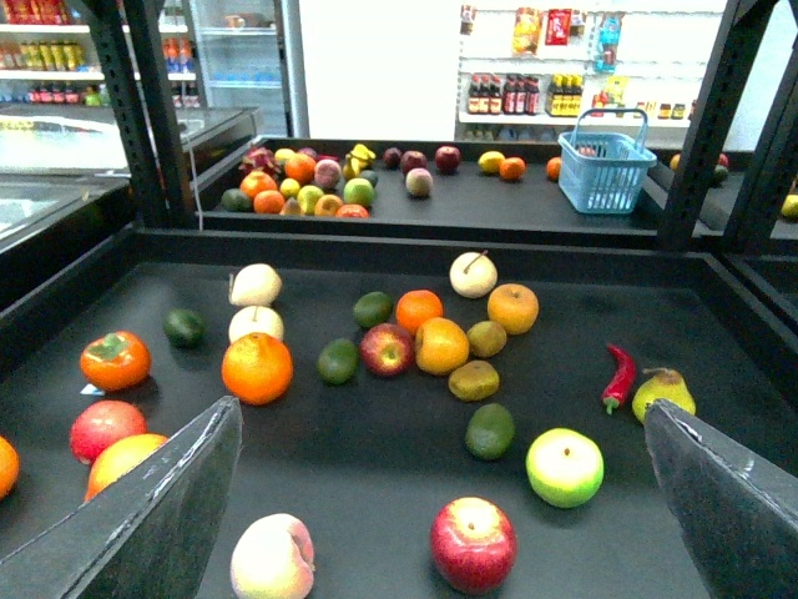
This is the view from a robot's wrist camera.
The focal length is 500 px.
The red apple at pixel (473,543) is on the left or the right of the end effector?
Right, judging by the image.
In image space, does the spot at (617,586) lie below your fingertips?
Yes.
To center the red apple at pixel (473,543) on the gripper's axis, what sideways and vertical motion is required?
You'd move 2 in right and 13 in down.
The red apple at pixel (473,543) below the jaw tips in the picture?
Yes.
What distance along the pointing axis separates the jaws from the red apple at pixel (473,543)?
Roughly 8 in.
